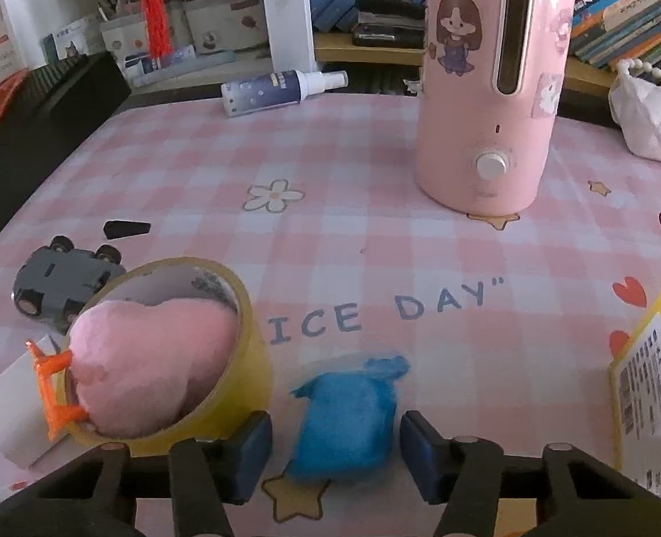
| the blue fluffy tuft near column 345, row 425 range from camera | 14 cm |
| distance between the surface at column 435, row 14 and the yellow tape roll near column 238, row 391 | 20 cm |
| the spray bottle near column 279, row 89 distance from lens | 37 cm |
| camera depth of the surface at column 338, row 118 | 36 cm |
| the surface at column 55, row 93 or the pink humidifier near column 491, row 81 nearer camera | the pink humidifier near column 491, row 81 |
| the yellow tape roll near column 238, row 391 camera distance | 14 cm |
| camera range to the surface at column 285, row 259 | 23 cm |
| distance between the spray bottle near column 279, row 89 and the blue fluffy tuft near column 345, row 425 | 32 cm |
